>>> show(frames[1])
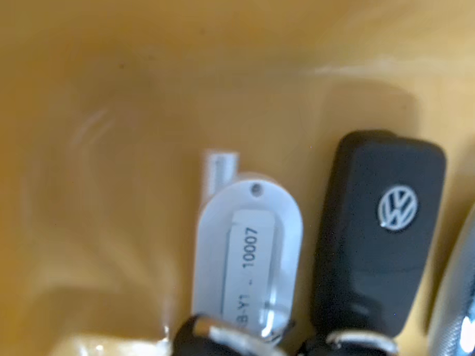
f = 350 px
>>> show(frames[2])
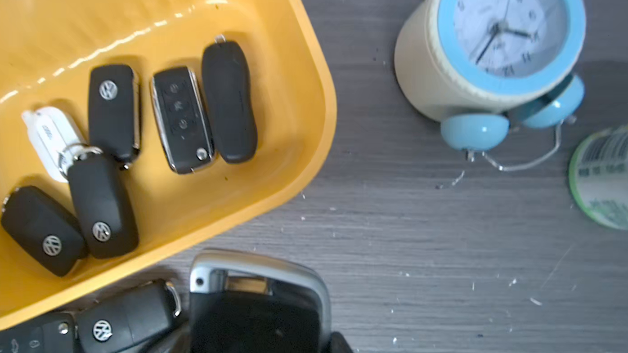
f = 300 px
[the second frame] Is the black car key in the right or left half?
Left.

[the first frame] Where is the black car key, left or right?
Right.

